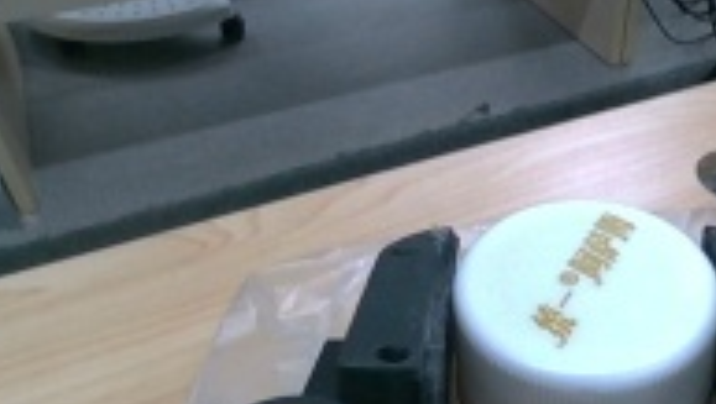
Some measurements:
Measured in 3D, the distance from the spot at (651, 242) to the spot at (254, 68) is 68.6 in.
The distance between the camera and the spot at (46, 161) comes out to 62.2 in.
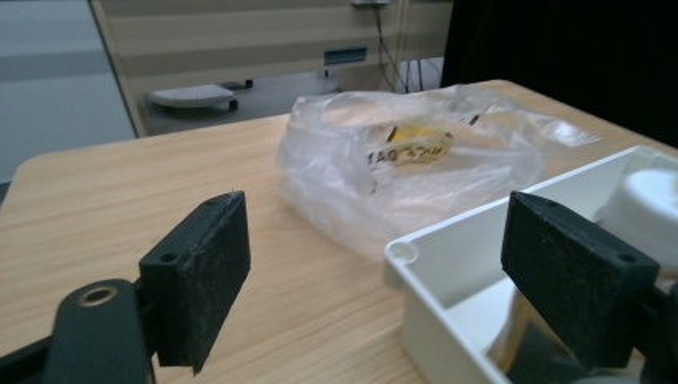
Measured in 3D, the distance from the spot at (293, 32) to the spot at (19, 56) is 35.5 in.
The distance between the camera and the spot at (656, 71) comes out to 44.9 in.
